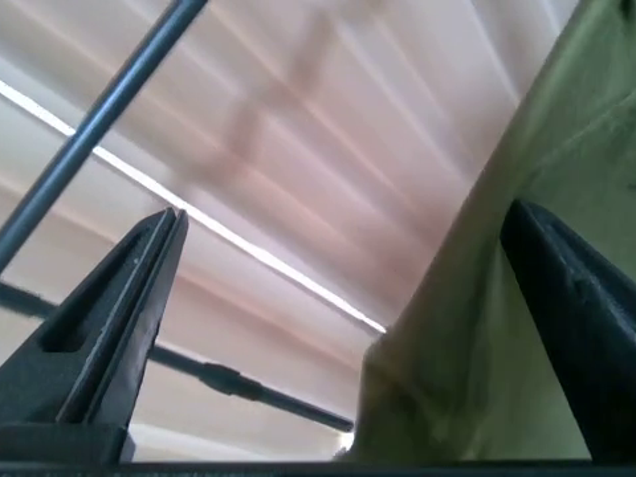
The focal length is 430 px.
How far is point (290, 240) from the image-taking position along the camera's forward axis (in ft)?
2.636

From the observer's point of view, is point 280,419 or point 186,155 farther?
point 280,419

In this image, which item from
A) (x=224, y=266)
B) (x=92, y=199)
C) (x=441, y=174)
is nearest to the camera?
(x=92, y=199)

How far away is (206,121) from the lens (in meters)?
0.680

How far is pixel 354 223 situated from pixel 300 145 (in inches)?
8.72

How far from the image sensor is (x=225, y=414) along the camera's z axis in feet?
3.095

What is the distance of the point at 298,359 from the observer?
3.314 feet

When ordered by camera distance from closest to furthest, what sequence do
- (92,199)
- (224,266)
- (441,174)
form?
(92,199) → (224,266) → (441,174)

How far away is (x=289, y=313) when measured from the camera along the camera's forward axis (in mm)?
916

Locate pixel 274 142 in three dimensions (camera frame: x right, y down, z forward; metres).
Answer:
(-0.076, -0.167, 0.751)

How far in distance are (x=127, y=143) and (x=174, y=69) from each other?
0.425 ft

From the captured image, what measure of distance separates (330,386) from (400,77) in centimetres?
73.6

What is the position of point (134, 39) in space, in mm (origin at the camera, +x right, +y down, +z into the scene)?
(-247, -268, 574)

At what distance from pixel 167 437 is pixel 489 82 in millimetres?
987

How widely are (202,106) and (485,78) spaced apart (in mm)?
600

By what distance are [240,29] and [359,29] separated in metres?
0.211

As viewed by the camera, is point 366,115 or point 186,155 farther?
point 366,115

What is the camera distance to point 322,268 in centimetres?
86.8

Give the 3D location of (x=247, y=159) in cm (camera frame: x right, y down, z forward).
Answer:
(-12.4, -13.7, 74.7)

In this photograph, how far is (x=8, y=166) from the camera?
0.550m

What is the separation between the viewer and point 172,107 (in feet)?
2.120

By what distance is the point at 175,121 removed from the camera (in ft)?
2.148

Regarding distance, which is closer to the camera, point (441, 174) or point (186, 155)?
point (186, 155)
